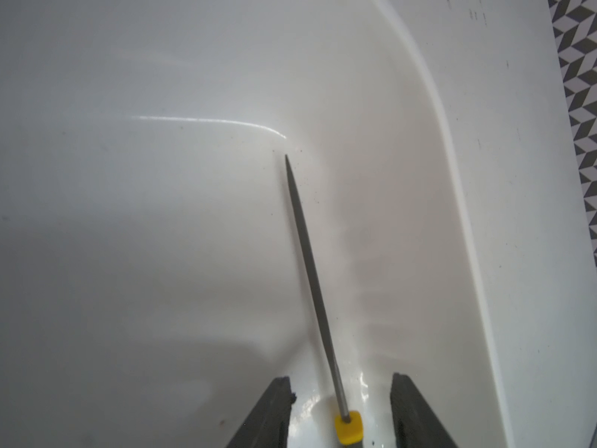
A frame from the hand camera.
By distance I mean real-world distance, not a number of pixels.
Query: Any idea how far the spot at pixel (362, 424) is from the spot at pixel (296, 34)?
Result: 153 millimetres
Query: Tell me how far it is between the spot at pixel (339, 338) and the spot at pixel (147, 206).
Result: 101 millimetres
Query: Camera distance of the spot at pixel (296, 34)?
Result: 81 millimetres
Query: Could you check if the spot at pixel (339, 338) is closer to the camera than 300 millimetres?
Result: yes
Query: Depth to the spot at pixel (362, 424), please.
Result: 115 millimetres
